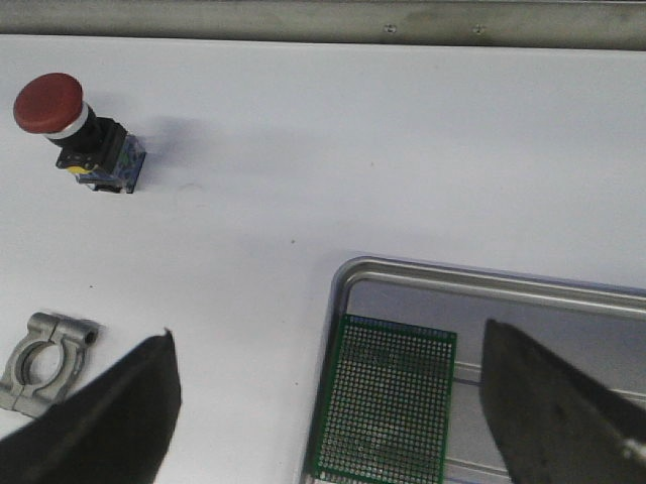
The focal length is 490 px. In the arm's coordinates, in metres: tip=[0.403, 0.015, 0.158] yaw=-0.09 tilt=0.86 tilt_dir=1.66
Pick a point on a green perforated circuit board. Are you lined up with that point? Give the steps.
Green perforated circuit board: at (389, 398)
Where the gripper would land, going straight down: (391, 428)
Offset right in the image ≈ 0.000 m
Offset up in the image ≈ 0.014 m
Image right, in the arm's axes = (cos(yaw), sin(yaw)) = (cos(-0.09), sin(-0.09)) = (0.996, -0.090)
Image up, in the arm's axes = (-sin(yaw), cos(yaw)) = (0.090, 0.996)
Move = offset right × image right + offset up × image up = 0.000 × (0.996, -0.090) + 0.014 × (0.090, 0.996) = (0.001, 0.014) m
Target = tip + move = (0.403, 0.015) + (0.001, 0.014) = (0.404, 0.029) m
Length of the move = √(0.001² + 0.014²) = 0.014 m
Lined up (within 0.02 m)? 0.014 < 0.02, so yes
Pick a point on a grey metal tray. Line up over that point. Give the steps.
Grey metal tray: at (485, 286)
Where the gripper would land, going straight down: (391, 428)
Offset right in the image ≈ 0.055 m
Offset up in the image ≈ 0.066 m
Image right, in the arm's axes = (cos(yaw), sin(yaw)) = (cos(-0.09), sin(-0.09)) = (0.996, -0.090)
Image up, in the arm's axes = (-sin(yaw), cos(yaw)) = (0.090, 0.996)
Move = offset right × image right + offset up × image up = 0.055 × (0.996, -0.090) + 0.066 × (0.090, 0.996) = (0.061, 0.061) m
Target = tip + move = (0.403, 0.015) + (0.061, 0.061) = (0.464, 0.076) m
Length of the move = √(0.061² + 0.061²) = 0.086 m
Lined up to begin with (within 0.02 m)? 0.086 ≥ 0.02, so no
